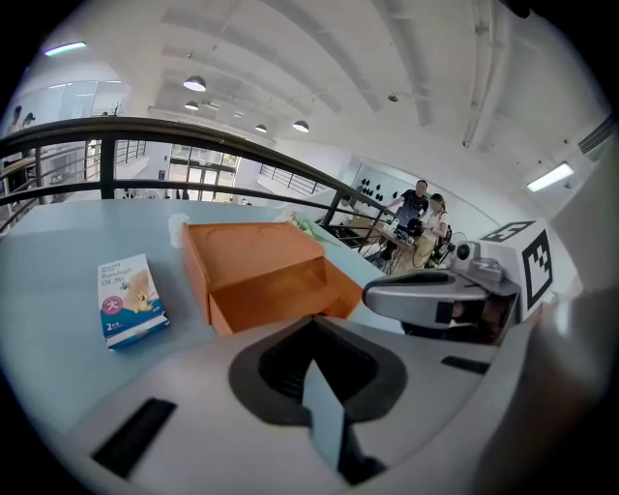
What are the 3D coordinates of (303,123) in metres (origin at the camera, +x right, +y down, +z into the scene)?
(-0.203, -3.573, 3.488)

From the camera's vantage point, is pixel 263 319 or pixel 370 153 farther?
pixel 370 153

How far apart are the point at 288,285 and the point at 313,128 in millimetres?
5654

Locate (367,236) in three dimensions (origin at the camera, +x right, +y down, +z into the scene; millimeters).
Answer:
(983, -166, 2419)

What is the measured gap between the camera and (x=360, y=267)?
0.505 meters

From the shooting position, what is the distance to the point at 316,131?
4.143 metres

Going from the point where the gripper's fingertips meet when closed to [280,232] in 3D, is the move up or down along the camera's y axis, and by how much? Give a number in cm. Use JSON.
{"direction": "up", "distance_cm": 8.3}

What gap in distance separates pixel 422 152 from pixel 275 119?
4.472 meters

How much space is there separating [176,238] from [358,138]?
484.9cm

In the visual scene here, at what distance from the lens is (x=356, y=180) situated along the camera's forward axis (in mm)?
5271

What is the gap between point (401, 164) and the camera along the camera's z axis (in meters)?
3.045

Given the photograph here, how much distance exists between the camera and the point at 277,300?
23.8 cm

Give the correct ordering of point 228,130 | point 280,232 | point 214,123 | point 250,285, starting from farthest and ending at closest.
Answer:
point 228,130
point 214,123
point 280,232
point 250,285

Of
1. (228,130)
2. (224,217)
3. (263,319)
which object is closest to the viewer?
(263,319)

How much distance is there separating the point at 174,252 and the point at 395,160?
439.4cm

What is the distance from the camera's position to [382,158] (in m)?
3.320

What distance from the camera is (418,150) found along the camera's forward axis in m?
2.695

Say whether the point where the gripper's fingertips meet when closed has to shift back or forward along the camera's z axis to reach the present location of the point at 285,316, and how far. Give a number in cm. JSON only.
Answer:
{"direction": "forward", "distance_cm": 10.7}

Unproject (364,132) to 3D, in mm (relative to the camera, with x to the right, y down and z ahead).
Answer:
(1542, -3243, 3409)

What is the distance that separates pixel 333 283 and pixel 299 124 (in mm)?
4789

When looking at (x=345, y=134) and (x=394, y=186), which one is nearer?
(x=345, y=134)

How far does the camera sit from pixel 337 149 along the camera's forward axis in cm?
413.7

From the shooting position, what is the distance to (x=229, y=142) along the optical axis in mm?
466

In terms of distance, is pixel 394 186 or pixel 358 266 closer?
pixel 358 266

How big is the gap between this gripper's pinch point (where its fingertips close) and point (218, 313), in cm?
10.7

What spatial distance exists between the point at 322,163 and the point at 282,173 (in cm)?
174.6

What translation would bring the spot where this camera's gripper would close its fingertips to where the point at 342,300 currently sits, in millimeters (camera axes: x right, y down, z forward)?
(63, 64, 190)
